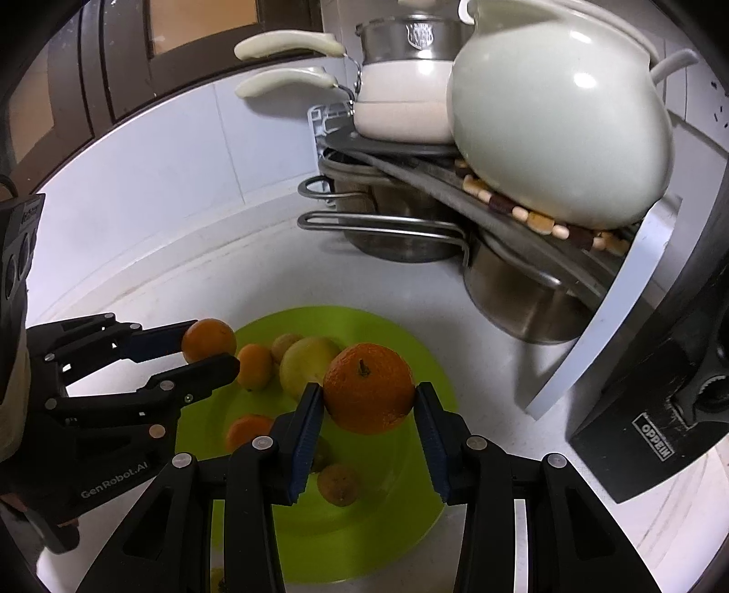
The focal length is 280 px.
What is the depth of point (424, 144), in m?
0.214
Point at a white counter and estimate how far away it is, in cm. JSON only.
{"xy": [255, 274], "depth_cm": 32.2}
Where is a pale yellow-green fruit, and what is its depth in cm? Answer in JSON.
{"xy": [310, 365], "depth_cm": 17.4}
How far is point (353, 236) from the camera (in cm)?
32.5
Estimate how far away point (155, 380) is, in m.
0.097
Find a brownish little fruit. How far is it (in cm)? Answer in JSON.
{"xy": [340, 484], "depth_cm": 13.9}
